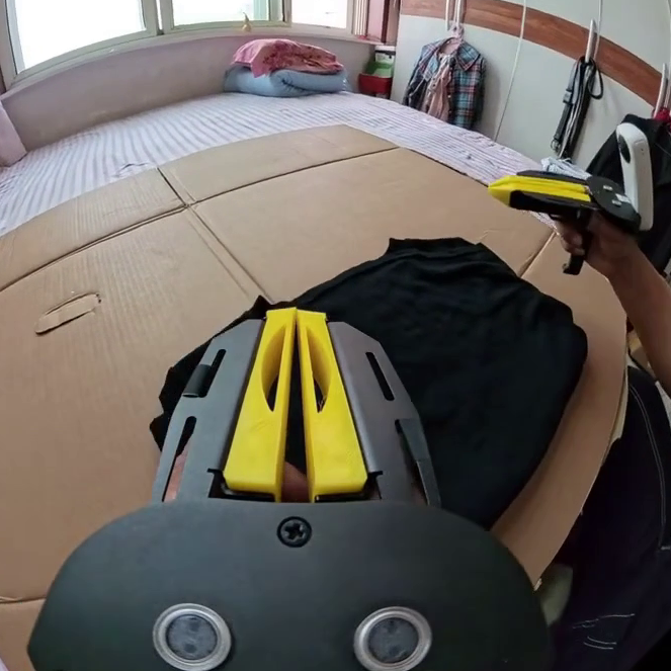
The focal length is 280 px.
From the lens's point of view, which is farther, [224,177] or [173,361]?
[224,177]

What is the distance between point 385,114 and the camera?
1.66m

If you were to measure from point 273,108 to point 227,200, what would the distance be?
1.42m

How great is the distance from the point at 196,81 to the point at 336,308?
3.00 metres

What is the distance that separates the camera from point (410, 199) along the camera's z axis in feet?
2.71

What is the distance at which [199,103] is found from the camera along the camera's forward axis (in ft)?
5.47

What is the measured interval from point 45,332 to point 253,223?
21.93 inches

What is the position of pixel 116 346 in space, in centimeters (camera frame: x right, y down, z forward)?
(-38.3, 2.7, 40.5)

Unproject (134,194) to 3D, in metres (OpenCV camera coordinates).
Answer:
(-0.648, -0.461, 0.699)

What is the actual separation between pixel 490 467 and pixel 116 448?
1.750 ft

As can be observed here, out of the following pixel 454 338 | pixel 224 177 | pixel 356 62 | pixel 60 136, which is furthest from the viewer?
pixel 356 62

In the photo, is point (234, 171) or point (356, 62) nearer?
point (234, 171)

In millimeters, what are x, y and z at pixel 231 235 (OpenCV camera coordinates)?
(-244, -240, 618)

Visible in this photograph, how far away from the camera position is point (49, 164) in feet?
3.09

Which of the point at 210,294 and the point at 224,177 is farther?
the point at 224,177

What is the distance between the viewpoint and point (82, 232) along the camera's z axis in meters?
0.57

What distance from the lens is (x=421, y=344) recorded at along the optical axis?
480mm

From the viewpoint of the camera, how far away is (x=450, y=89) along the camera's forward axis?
2.20 meters

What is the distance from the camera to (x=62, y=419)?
306mm

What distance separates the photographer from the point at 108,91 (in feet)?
4.43

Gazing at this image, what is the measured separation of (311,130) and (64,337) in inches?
53.88

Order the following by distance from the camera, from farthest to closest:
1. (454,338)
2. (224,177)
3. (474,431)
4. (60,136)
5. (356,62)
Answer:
(356,62) > (60,136) > (224,177) > (454,338) > (474,431)

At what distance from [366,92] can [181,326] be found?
414.8cm
